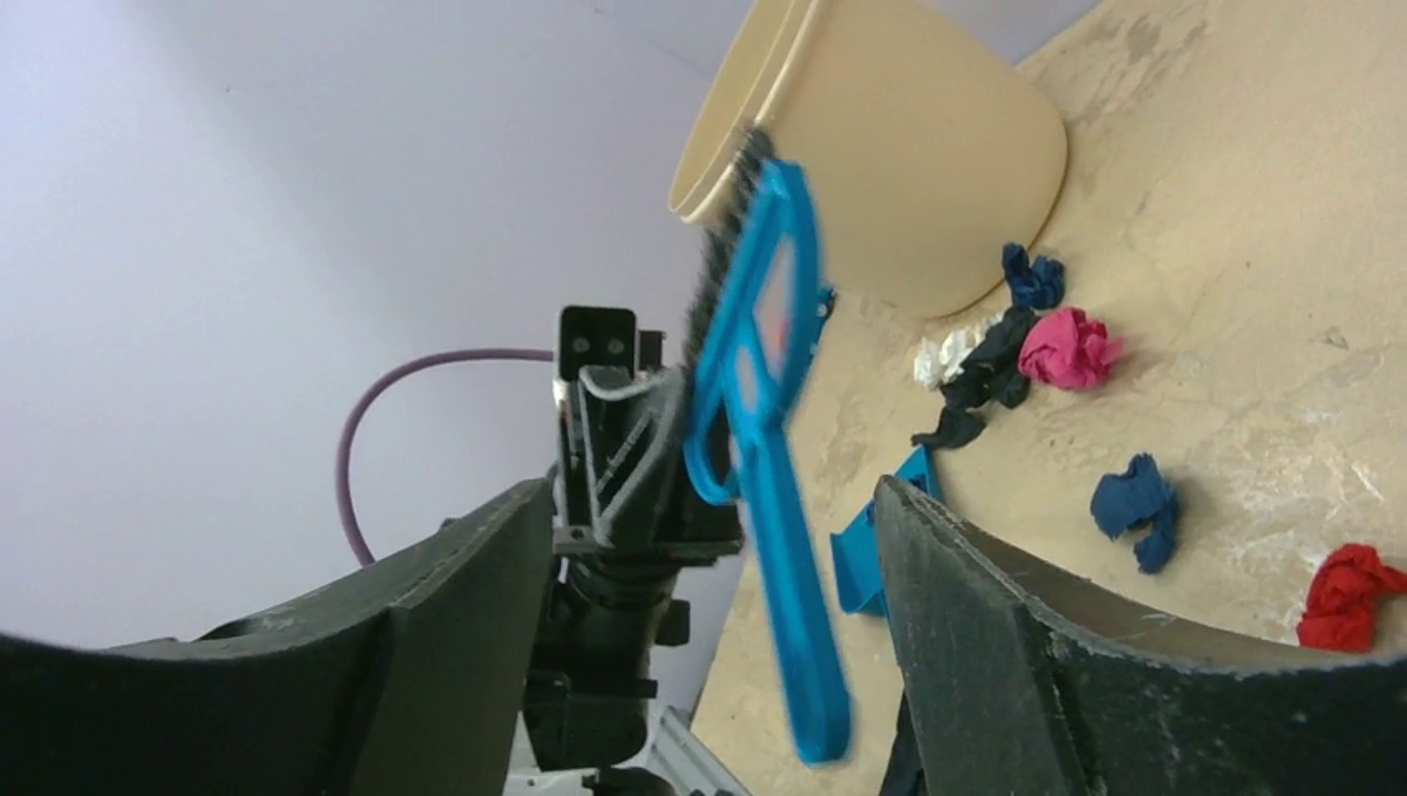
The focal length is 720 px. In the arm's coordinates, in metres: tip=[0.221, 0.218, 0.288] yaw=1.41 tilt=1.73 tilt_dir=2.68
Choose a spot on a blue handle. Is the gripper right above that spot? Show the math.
Blue handle: at (797, 614)
Going straight down, the gripper lands: below the picture
Gap right in the picture ~ -0.009 m
Gap up in the picture ~ -0.001 m
Picture right, in the arm's axes = (cos(yaw), sin(yaw)) = (cos(1.41), sin(1.41)) = (0.160, 0.987)
Picture up, in the arm's axes = (-sin(yaw), cos(yaw)) = (-0.987, 0.160)
Move = gap right * picture right + gap up * picture up = -0.009 * (0.160, 0.987) + (-0.001) * (-0.987, 0.160) = (0.000, -0.009) m
New position = tip + move = (0.221, 0.218) + (0.000, -0.009) = (0.221, 0.209) m
Length of the move = sqrt(0.000**2 + (-0.009)**2) = 0.009 m
Lined up (within 0.02 m)? 0.009 < 0.02, so yes
